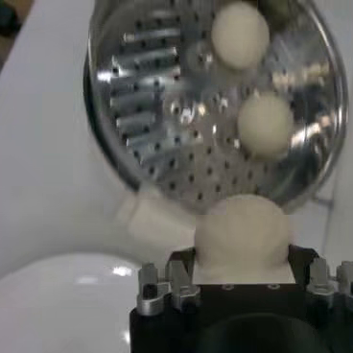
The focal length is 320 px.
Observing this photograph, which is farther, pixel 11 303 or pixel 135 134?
pixel 11 303

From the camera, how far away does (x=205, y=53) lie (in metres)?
0.390

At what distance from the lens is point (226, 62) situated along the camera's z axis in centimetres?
39.2

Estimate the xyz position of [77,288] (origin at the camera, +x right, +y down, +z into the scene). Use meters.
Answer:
(-0.132, 0.151, 0.451)

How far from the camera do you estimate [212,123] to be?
0.382 metres

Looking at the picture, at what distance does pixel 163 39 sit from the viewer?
37.6cm

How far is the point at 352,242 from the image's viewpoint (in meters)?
0.526

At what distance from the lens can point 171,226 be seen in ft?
1.042

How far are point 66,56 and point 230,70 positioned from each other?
9.84 inches

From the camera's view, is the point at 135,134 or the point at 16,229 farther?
the point at 16,229

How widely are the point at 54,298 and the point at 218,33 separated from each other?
40.1cm

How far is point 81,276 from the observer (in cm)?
44.9

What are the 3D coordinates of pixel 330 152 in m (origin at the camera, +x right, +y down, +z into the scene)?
(0.181, -0.029, 0.348)

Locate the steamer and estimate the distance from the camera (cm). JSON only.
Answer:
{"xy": [217, 96], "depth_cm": 38.8}

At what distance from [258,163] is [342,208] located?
0.296 m

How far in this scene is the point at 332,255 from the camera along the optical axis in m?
0.567

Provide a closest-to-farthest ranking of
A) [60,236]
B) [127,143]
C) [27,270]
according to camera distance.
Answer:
[127,143] → [27,270] → [60,236]

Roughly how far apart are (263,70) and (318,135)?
11.5cm
